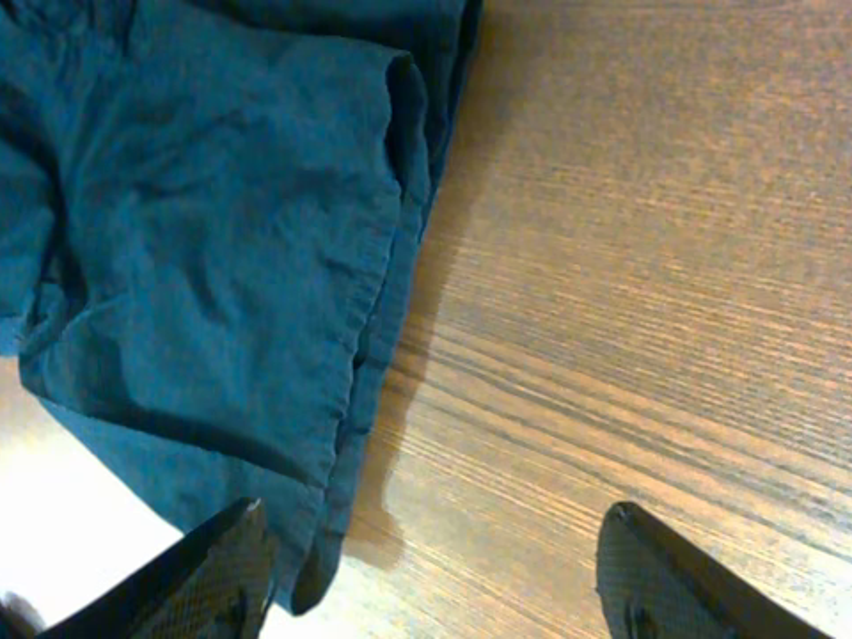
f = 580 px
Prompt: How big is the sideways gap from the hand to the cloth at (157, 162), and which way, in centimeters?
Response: left by 16 centimeters

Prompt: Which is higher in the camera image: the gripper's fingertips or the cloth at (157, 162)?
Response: the cloth at (157, 162)

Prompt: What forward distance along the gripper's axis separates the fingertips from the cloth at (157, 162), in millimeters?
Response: 265 millimeters

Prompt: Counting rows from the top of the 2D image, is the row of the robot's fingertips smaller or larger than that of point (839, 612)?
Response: smaller

